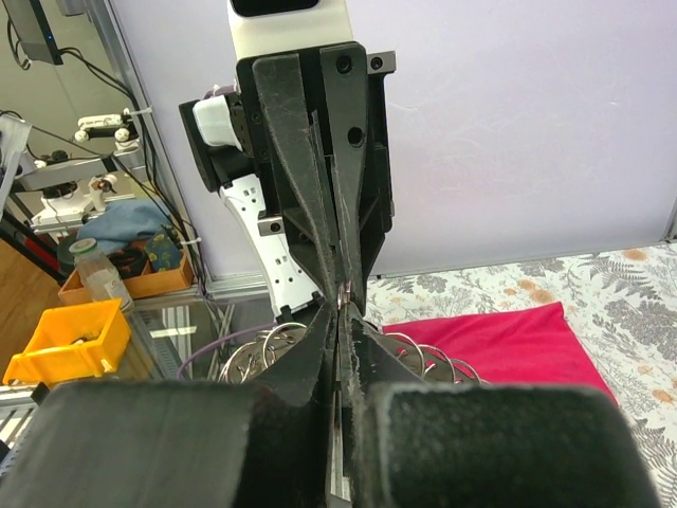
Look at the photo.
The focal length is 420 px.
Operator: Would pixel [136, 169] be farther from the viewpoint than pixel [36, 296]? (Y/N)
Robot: N
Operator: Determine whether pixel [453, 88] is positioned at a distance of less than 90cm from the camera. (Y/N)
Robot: Y
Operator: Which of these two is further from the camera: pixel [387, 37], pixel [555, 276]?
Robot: pixel [555, 276]
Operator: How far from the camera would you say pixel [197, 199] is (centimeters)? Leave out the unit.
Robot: 81
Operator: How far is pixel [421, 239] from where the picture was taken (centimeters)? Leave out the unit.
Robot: 88
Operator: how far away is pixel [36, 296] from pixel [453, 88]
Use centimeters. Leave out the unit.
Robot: 232
